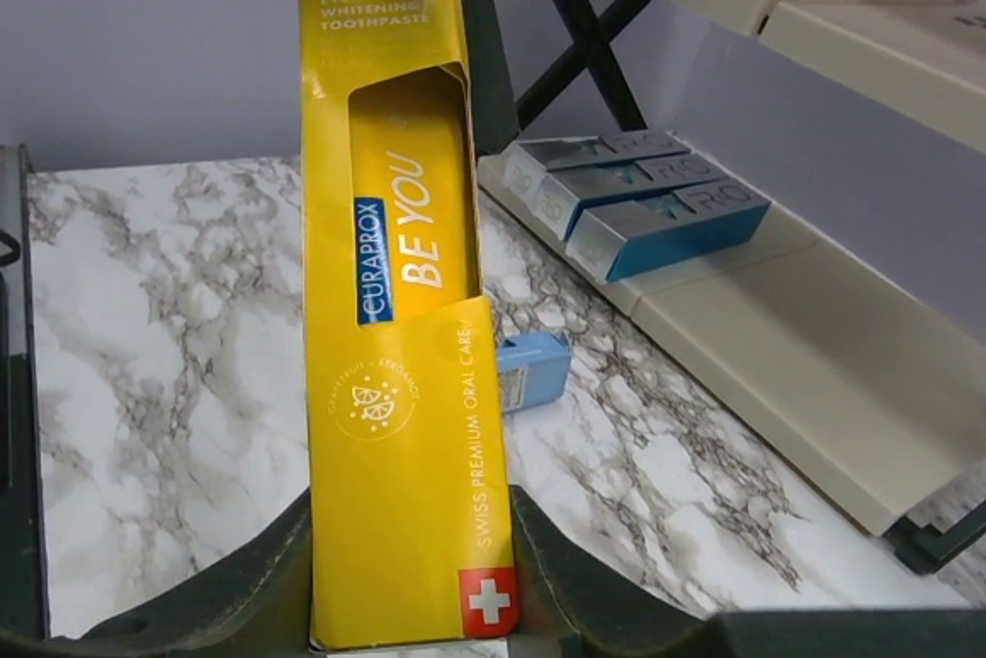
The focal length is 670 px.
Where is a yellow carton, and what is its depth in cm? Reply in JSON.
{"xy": [413, 560], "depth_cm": 11.2}
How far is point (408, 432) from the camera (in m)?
0.119
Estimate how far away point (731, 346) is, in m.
0.490
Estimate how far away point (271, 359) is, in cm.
45.1
